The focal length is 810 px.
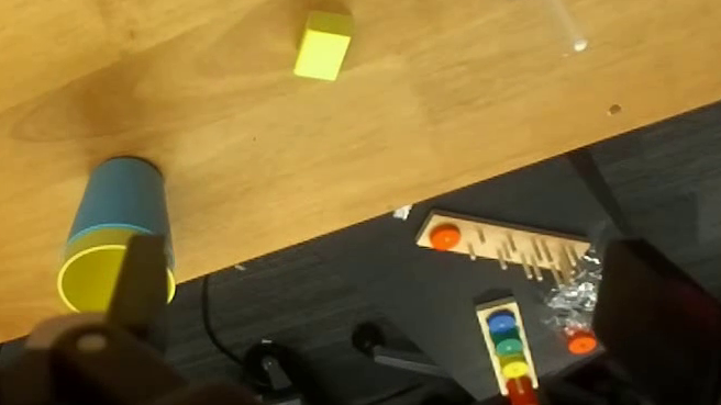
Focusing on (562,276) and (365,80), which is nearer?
(365,80)

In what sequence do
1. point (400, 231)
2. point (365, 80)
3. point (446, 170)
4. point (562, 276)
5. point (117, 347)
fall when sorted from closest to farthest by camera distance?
1. point (117, 347)
2. point (365, 80)
3. point (446, 170)
4. point (400, 231)
5. point (562, 276)

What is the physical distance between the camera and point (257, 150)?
0.60 metres

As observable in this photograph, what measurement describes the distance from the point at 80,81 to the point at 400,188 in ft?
0.85

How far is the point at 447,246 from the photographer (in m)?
1.04

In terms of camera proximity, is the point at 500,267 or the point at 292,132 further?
the point at 500,267

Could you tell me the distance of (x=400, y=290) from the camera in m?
1.10

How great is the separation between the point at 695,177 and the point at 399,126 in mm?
1307

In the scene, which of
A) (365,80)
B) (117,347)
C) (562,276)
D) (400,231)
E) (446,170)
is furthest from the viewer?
(562,276)

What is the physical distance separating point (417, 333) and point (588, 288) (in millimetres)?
234

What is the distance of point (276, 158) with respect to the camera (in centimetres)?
60.5

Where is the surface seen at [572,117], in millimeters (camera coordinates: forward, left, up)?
(617, -151, 62)

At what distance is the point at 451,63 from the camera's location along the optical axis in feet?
1.86

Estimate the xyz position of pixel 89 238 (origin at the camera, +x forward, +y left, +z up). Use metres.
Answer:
(0.504, 0.175, -0.024)

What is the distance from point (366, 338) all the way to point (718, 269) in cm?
79.3

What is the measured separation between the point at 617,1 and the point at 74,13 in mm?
352

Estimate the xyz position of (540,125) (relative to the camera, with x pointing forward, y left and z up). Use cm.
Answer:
(61.8, -12.9, 5.7)

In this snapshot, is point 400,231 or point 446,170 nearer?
point 446,170

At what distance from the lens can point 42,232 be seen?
622 millimetres

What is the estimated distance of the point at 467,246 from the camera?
1.04m

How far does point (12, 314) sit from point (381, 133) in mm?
369

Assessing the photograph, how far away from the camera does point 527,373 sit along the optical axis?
1241mm

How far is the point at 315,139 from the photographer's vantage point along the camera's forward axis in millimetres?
597
